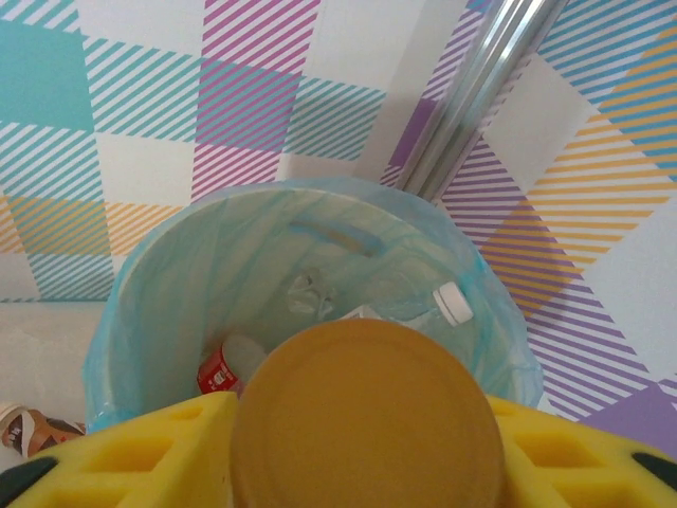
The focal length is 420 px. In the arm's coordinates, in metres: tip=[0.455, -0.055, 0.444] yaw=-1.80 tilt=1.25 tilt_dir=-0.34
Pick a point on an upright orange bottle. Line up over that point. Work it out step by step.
Upright orange bottle: pixel (365, 424)
Spot straight below the gripper: (340, 412)
Error right in the image ≈ -0.004 m
Error up in the image ≈ -0.013 m
Image right, in the arm's axes = (cos(yaw), sin(yaw)) = (cos(-1.80), sin(-1.80)) = (-0.227, -0.974)
Image up, in the arm's axes = (-sin(yaw), cos(yaw)) = (0.974, -0.227)
Move = error right × image right + error up × image up = -0.004 × (-0.227, -0.974) + (-0.013) × (0.974, -0.227) = (-0.012, 0.007) m
Goal = tip + move = (0.455, -0.055) + (-0.012, 0.007) = (0.443, -0.048) m
Distance to move = √((-0.012)² + 0.007²) = 0.014 m
Lined up before moving (within 0.02 m)? 0.014 < 0.02, so yes
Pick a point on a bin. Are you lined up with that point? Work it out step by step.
Bin: pixel (160, 307)
Spot straight below the gripper: (340, 412)
Error right in the image ≈ -0.069 m
Error up in the image ≈ 0.121 m
Image right, in the arm's axes = (cos(yaw), sin(yaw)) = (cos(-1.80), sin(-1.80)) = (-0.227, -0.974)
Image up, in the arm's axes = (-sin(yaw), cos(yaw)) = (0.974, -0.227)
Move = error right × image right + error up × image up = -0.069 × (-0.227, -0.974) + 0.121 × (0.974, -0.227) = (0.134, 0.040) m
Goal = tip + move = (0.455, -0.055) + (0.134, 0.040) = (0.589, -0.015) m
Distance to move = √(0.134² + 0.040²) = 0.140 m
Lined up (within 0.02 m)? 0.140 ≥ 0.02, so no
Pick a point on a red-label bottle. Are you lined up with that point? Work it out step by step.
Red-label bottle: pixel (220, 368)
Spot straight below the gripper: (340, 412)
Error right in the image ≈ -0.023 m
Error up in the image ≈ 0.116 m
Image right, in the arm's axes = (cos(yaw), sin(yaw)) = (cos(-1.80), sin(-1.80)) = (-0.227, -0.974)
Image up, in the arm's axes = (-sin(yaw), cos(yaw)) = (0.974, -0.227)
Move = error right × image right + error up × image up = -0.023 × (-0.227, -0.974) + 0.116 × (0.974, -0.227) = (0.118, -0.004) m
Goal = tip + move = (0.455, -0.055) + (0.118, -0.004) = (0.573, -0.059) m
Distance to move = √(0.118² + (-0.004)²) = 0.118 m
Lined up (within 0.02 m)? 0.118 ≥ 0.02, so no
